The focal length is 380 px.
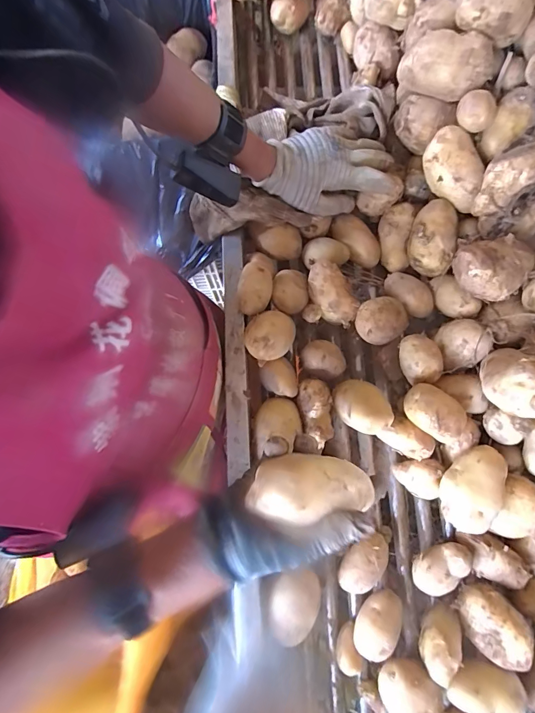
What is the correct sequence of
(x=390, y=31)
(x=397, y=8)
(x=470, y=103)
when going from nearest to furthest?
1. (x=470, y=103)
2. (x=397, y=8)
3. (x=390, y=31)

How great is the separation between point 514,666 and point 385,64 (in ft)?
2.557

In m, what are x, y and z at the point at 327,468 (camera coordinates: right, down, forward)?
(0.048, 0.088, 0.294)

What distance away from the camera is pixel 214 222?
0.485 m

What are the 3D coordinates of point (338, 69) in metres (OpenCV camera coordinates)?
(0.122, -0.486, 0.638)

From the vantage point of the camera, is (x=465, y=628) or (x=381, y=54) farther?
(x=381, y=54)

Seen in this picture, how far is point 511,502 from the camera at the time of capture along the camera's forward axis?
0.404 metres

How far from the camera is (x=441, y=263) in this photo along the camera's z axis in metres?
0.460

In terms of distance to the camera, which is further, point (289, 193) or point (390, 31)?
point (390, 31)

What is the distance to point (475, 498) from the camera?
385 mm

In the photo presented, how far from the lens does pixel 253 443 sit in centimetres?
43.2

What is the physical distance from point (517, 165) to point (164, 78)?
36.2 cm

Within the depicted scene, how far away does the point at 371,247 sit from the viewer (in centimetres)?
50.0

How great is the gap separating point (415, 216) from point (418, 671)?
1.697 feet

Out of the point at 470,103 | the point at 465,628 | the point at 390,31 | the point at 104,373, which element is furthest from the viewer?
the point at 390,31

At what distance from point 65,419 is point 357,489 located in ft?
0.701

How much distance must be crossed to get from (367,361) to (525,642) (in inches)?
13.19

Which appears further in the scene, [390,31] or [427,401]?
[390,31]

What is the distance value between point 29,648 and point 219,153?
1.507ft

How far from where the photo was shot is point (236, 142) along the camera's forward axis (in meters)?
0.397

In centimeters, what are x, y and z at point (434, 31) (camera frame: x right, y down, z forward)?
(19.9, -38.5, 44.1)

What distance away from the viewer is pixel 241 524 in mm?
309

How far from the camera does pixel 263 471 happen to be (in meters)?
0.298
